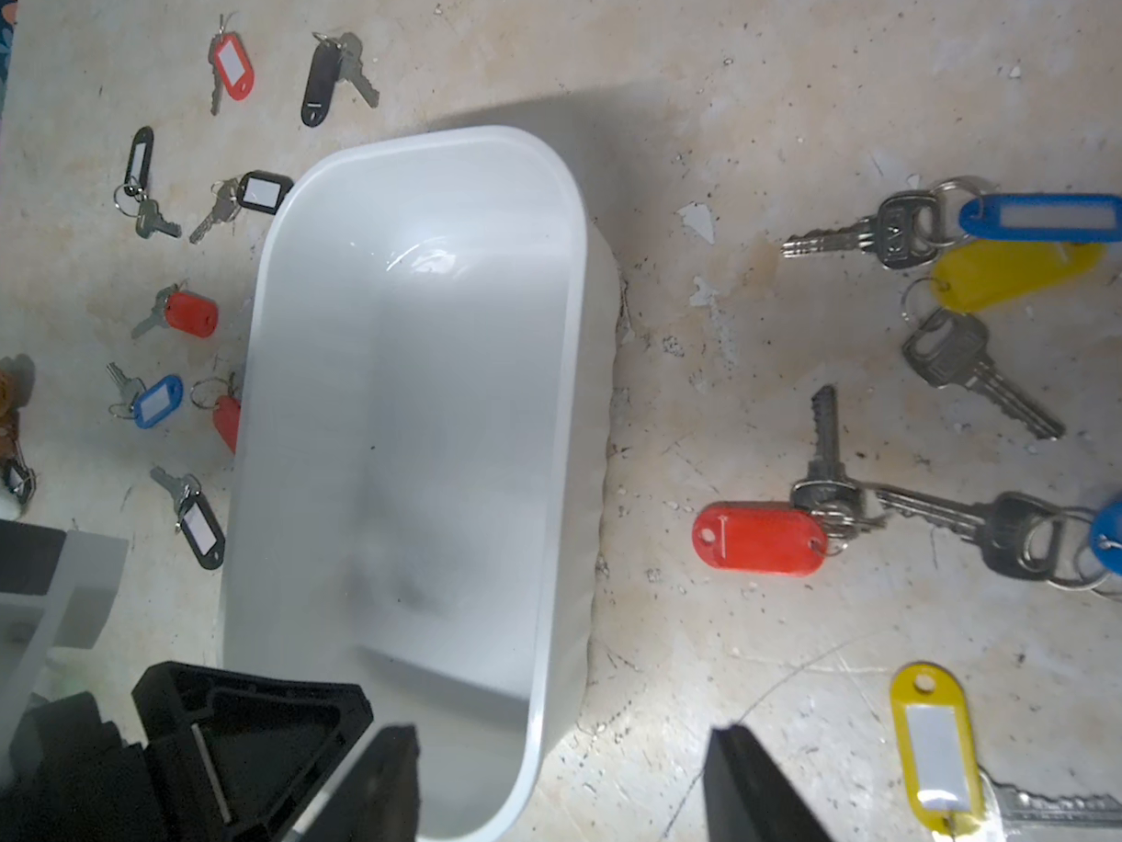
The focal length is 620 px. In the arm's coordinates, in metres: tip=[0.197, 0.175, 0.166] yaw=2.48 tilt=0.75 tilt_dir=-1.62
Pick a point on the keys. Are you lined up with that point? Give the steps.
Keys: at (980, 372)
Going straight down, the gripper lands at: (736, 607)
Gap right in the image ~ 0.081 m
Gap up in the image ~ 0.078 m
Image right, in the arm's axes = (cos(yaw), sin(yaw)) = (cos(2.48), sin(2.48)) = (-0.789, 0.614)
Image up, in the arm's axes = (-sin(yaw), cos(yaw)) = (-0.614, -0.789)
Move = gap right * image right + gap up * image up = 0.081 * (-0.789, 0.614) + 0.078 * (-0.614, -0.789) = (-0.112, -0.012) m
New position = tip + move = (0.197, 0.175) + (-0.112, -0.012) = (0.085, 0.163) m
Distance to move = sqrt((-0.112)**2 + (-0.012)**2) = 0.113 m
Lined up (within 0.02 m)? 0.113 >= 0.02, so no
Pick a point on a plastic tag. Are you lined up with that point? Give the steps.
Plastic tag: at (761, 540)
Going straight down, the gripper lands at: (736, 607)
Gap right in the image ~ 0.010 m
Gap up in the image ~ 0.024 m
Image right, in the arm's axes = (cos(yaw), sin(yaw)) = (cos(2.48), sin(2.48)) = (-0.789, 0.614)
Image up, in the arm's axes = (-sin(yaw), cos(yaw)) = (-0.614, -0.789)
Move = gap right * image right + gap up * image up = 0.010 * (-0.789, 0.614) + 0.024 * (-0.614, -0.789) = (-0.023, -0.013) m
New position = tip + move = (0.197, 0.175) + (-0.023, -0.013) = (0.174, 0.162) m
Distance to move = sqrt((-0.023)**2 + (-0.013)**2) = 0.026 m
Lined up (within 0.02 m)? 0.026 >= 0.02, so no
